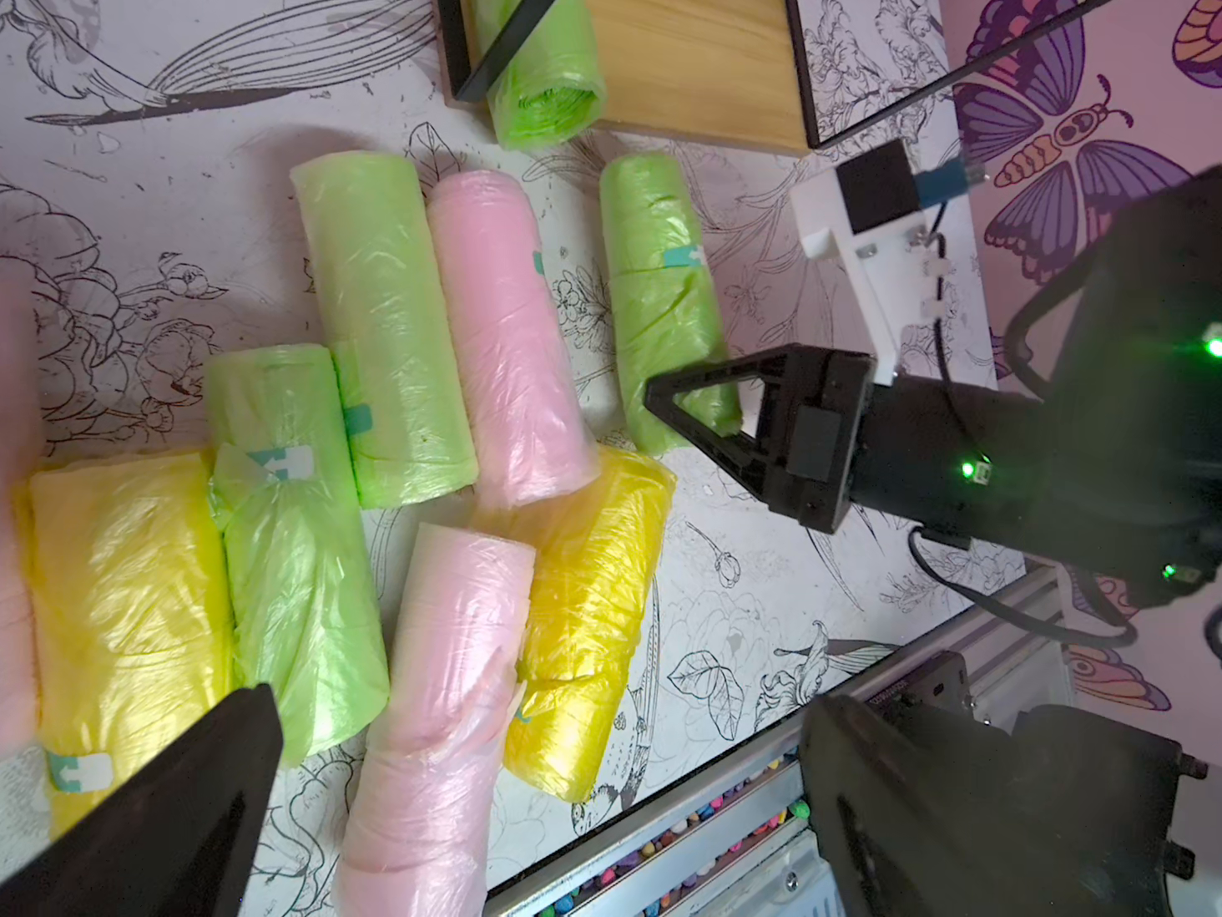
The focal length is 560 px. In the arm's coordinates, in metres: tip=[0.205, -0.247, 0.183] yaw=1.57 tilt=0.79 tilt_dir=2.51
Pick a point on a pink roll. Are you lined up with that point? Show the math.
Pink roll: pixel (439, 695)
Going straight down, the gripper lands at: (364, 598)
Offset right in the image ≈ 0.028 m
Offset up in the image ≈ -0.036 m
Image right, in the arm's axes = (cos(yaw), sin(yaw)) = (cos(1.57), sin(1.57)) = (0.001, 1.000)
Image up, in the arm's axes = (-sin(yaw), cos(yaw)) = (-1.000, 0.001)
Move = offset right × image right + offset up × image up = 0.028 × (0.001, 1.000) + (-0.036) × (-1.000, 0.001) = (0.036, 0.028) m
Goal = tip + move = (0.205, -0.247) + (0.036, 0.028) = (0.241, -0.219) m
Length of the move = √(0.036² + 0.028²) = 0.046 m
Lined up (within 0.02 m)? 0.046 ≥ 0.02, so no
